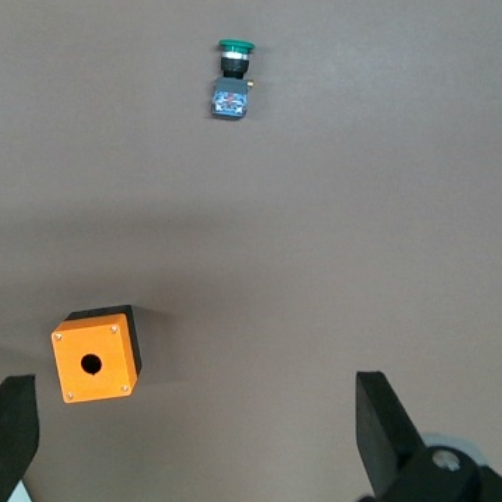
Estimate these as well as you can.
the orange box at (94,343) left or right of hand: left
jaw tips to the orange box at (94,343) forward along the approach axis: 0.376 m
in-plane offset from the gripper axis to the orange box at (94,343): 0.127 m to the left and 0.146 m down
